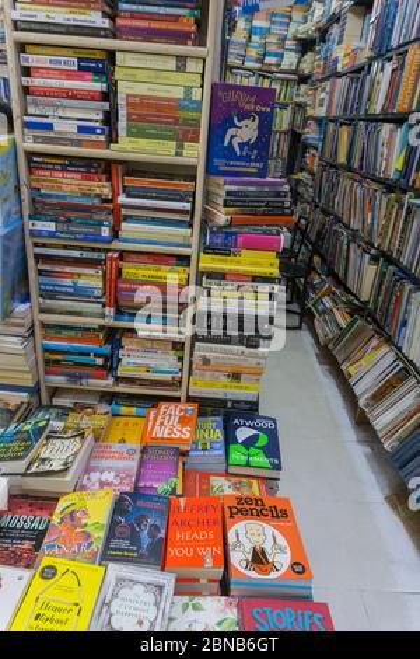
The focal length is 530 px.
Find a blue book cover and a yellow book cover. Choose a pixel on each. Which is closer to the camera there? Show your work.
Blue book cover: at (240, 131), depth ≈ 129.9 cm
Yellow book cover: at (60, 598), depth ≈ 92.1 cm
Comparison: 92.1 < 129.9
Answer: yellow book cover
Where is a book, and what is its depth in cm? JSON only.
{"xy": [265, 548], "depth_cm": 105.8}
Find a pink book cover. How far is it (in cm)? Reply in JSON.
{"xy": [283, 616], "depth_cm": 94.6}
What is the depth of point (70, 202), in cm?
134.3
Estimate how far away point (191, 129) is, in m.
1.257
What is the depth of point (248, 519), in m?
1.123
